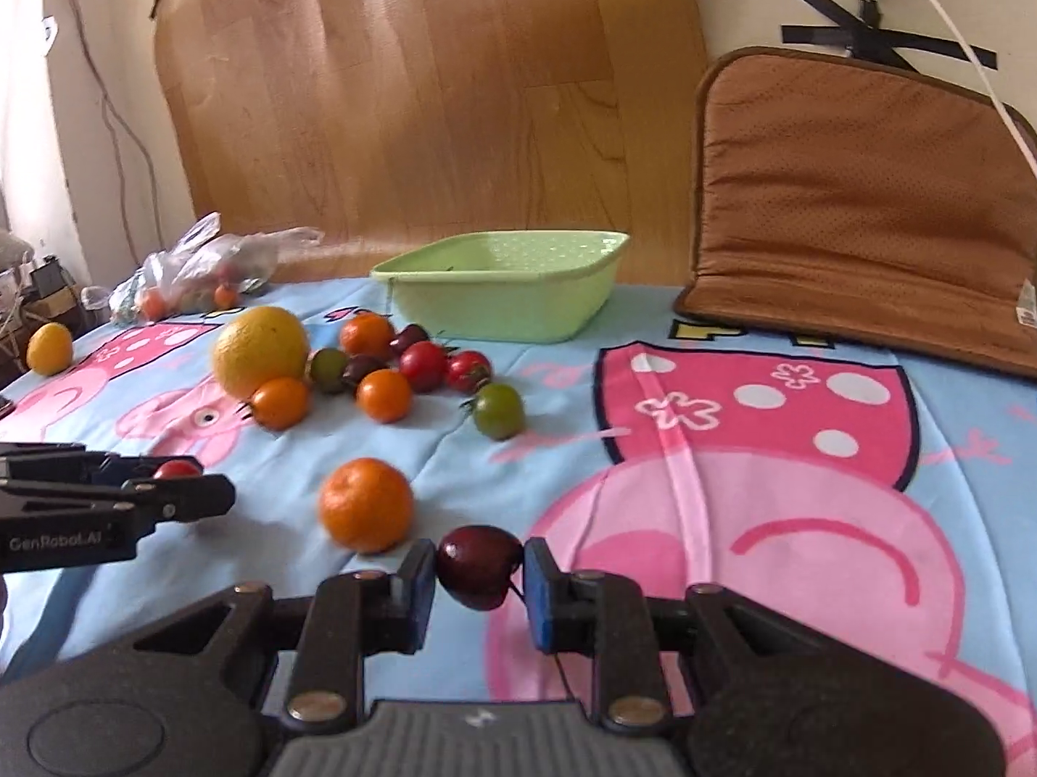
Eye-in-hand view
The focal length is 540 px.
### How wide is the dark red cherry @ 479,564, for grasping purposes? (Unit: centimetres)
2.1 centimetres wide.

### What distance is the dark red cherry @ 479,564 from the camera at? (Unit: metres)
About 0.133 metres.

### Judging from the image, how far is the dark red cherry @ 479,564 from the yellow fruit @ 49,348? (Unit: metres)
They're about 0.635 metres apart.

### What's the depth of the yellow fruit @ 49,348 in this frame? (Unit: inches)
About 19.4 inches from the camera.

